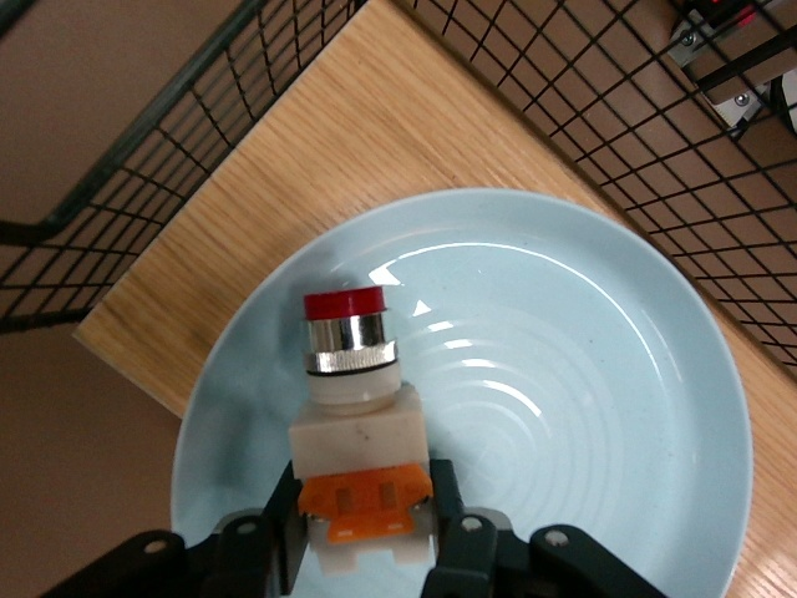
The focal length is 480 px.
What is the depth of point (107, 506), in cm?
30.4
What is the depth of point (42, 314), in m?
0.28
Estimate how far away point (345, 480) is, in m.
0.13
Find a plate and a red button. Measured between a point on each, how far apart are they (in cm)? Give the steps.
Plate: pixel (568, 364), depth ≈ 16.7 cm
Red button: pixel (358, 302), depth ≈ 12.8 cm
Difference across the image ≈ 7.3 cm
Depth difference = 16.7 - 12.8 = 3.9 cm
Total distance = √(difference across the image² + depth difference²) = √(7.3² + 3.9²) = 8.3 cm
